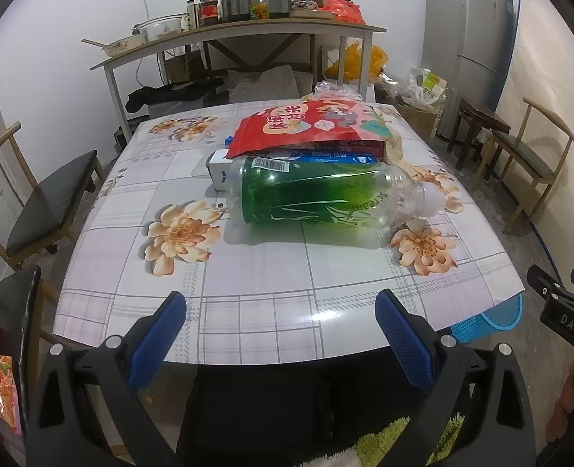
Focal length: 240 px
Checking: how far is the table at x=265, y=297 from my camera right now?
[a] 19.5 cm
[b] 11.0 cm
[c] 6.2 cm
[d] 3.5 cm
Answer: a
Roughly how far is the spot at x=207, y=76 from the table at x=265, y=297 in the actual scene?
[a] 367.0 cm
[b] 190.7 cm
Answer: b
Range to the green label at x=317, y=194?
[a] 9.6 cm
[b] 20.6 cm
Answer: b
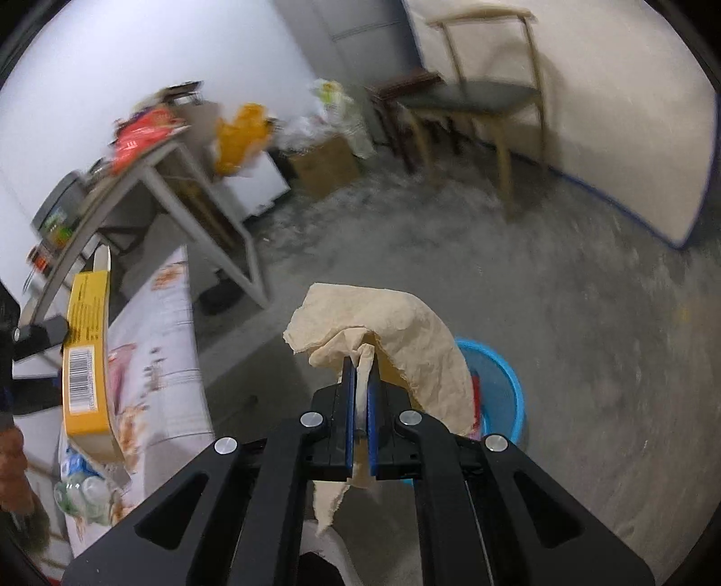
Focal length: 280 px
Checking: how far is the blue bin at x=507, y=383 from my camera right now?
[a] 17.2 cm
[b] 37.4 cm
Answer: b
Roughly how far is the spot at x=531, y=342 from the floor at x=563, y=289 in the actual scene?
[a] 19.5 cm
[b] 32.3 cm
Answer: a
Range to the floor at x=563, y=289?
[a] 29.2 cm
[b] 59.7 cm
Answer: b
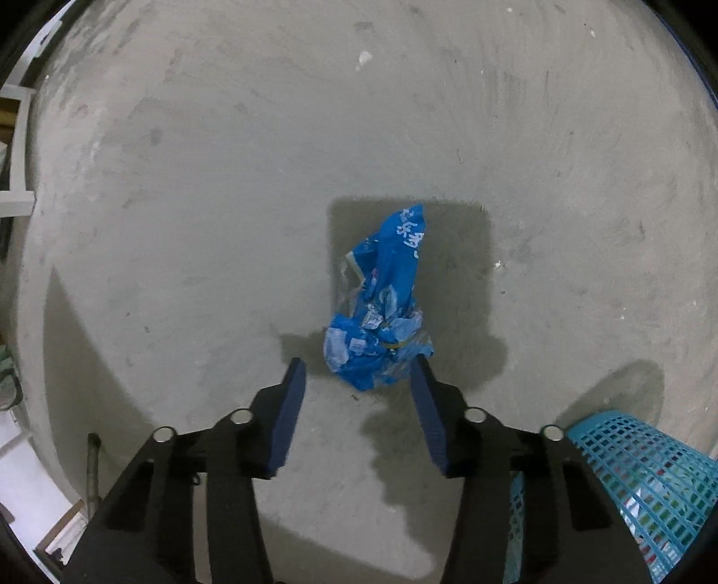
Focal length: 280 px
Checking: how far is the spot at x=518, y=385 from my camera right now?
[a] 15.7 cm
[b] 8.4 cm
Answer: a
Roughly how far is the spot at x=426, y=291 from the spot at x=266, y=258 in the actual scene?
[a] 9.4 cm
[b] 16.0 cm
[c] 3.3 cm
[d] 5.6 cm
Answer: a
Range to the spot at x=225, y=208?
[a] 9.0 cm
[b] 15.4 cm
[c] 26.4 cm
Answer: b
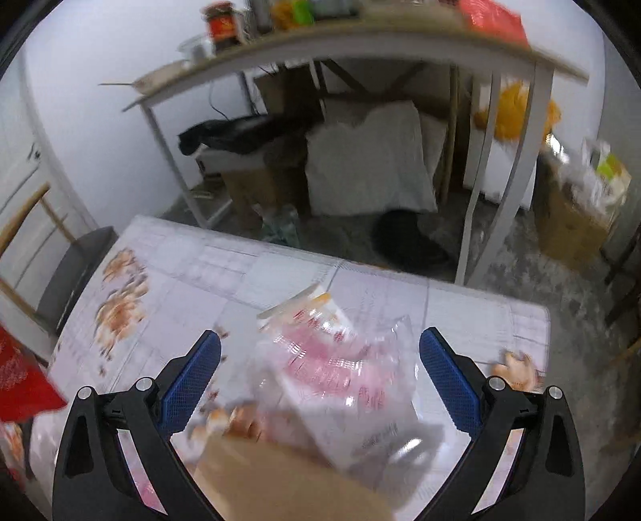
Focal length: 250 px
Checking: how far is the flowered tablecloth at x=192, y=273 from my camera right now?
[a] 29.8 cm
[b] 14.4 cm
Answer: a
Roughly how far is the flowered tablecloth at x=192, y=273 from the spot at x=234, y=376 in the actual scene?
[a] 65.8 cm
[b] 32.3 cm
[c] 15.9 cm
[d] 133.9 cm
Answer: c
Range to the spot at x=438, y=361?
[a] 4.7 cm
[b] 8.5 cm
Answer: b
